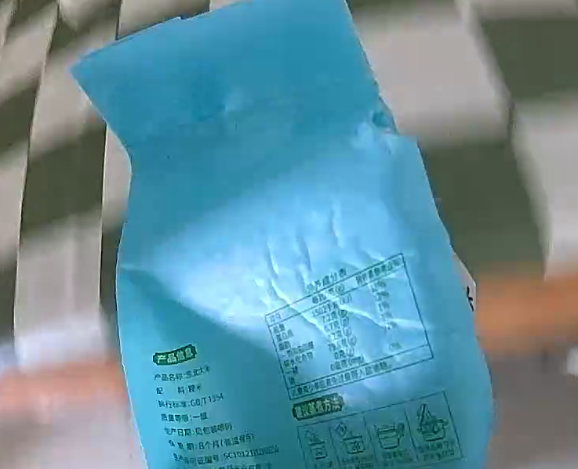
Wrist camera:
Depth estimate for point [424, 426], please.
7.5 cm
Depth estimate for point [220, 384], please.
8.4 cm
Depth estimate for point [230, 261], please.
9.0 cm
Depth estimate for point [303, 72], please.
9.6 cm
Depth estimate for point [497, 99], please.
20.4 cm
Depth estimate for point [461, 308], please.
7.9 cm
